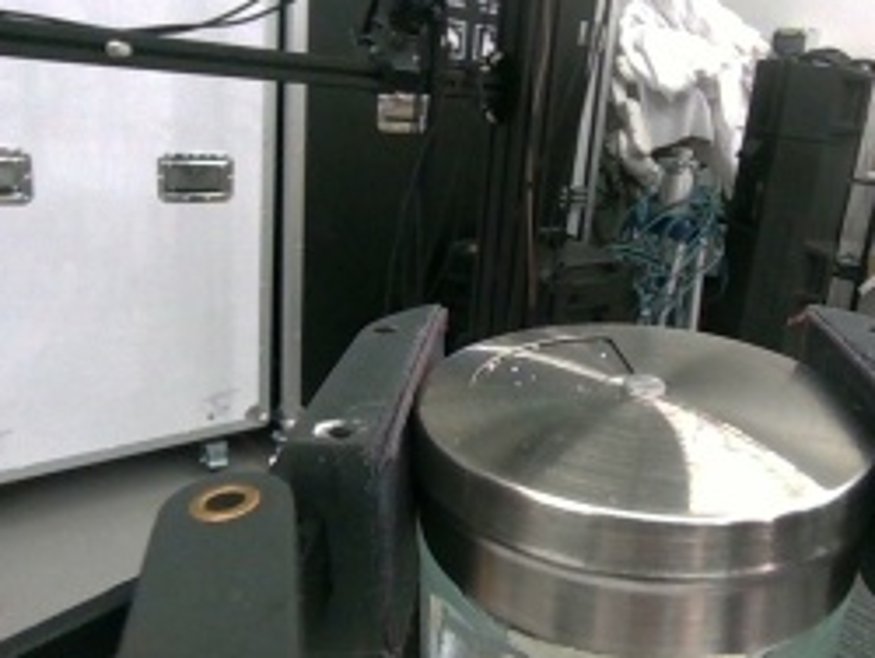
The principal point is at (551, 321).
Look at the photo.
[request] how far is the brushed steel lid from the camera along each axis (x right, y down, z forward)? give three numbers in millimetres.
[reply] 9, 14, 76
